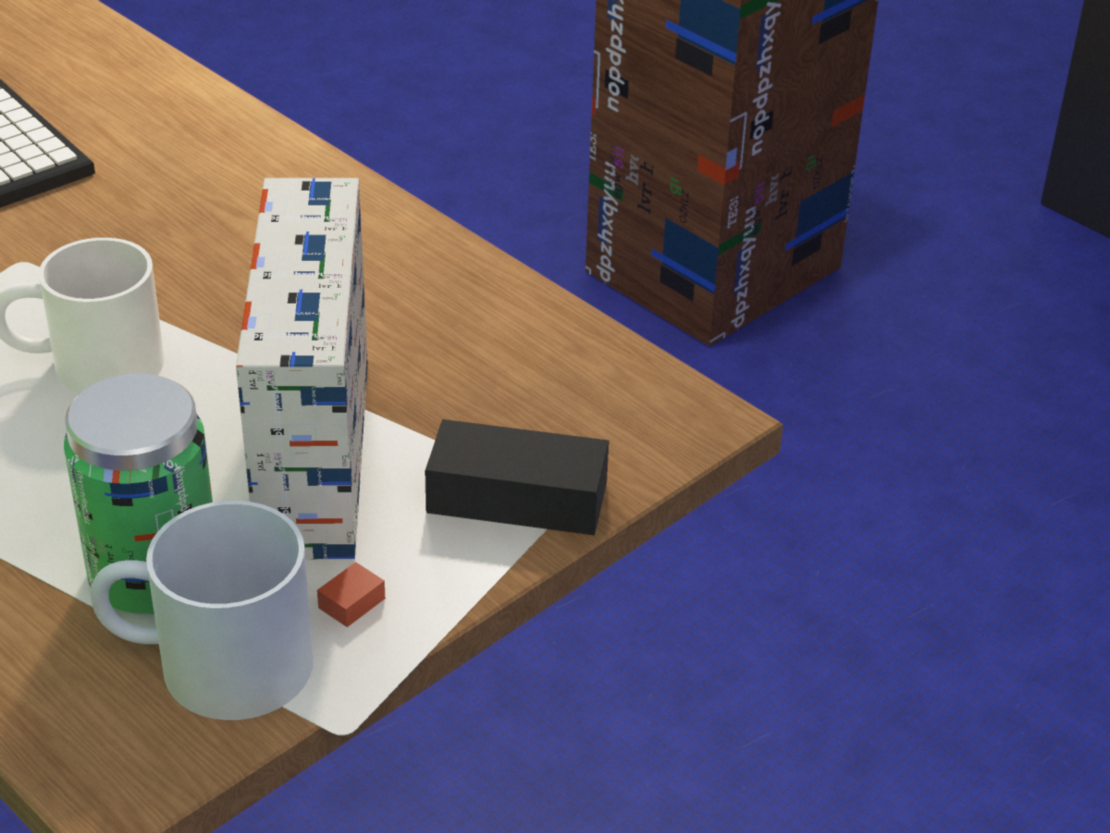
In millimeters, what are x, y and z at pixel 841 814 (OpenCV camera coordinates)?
(324, 450, 2188)

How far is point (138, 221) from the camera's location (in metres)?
1.49

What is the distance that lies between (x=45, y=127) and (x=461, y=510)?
568mm

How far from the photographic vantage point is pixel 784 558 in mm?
2511

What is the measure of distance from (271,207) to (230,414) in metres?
0.16

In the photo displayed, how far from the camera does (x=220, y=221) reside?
1.49 m

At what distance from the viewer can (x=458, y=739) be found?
7.418 ft

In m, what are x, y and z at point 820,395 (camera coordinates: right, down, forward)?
(0.381, -0.030, 2.777)

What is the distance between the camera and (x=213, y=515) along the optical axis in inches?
43.57

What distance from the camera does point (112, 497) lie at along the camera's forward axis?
1.09 m

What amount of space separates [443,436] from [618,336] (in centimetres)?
20.2

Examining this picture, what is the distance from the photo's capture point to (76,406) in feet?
3.63

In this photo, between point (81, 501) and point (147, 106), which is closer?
point (81, 501)

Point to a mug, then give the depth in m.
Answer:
(97,324), 1.280 m

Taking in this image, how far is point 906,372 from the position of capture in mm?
2823

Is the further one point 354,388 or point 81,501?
point 354,388

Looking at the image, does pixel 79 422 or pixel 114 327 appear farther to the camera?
pixel 114 327

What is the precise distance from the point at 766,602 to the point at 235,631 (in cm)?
147.0
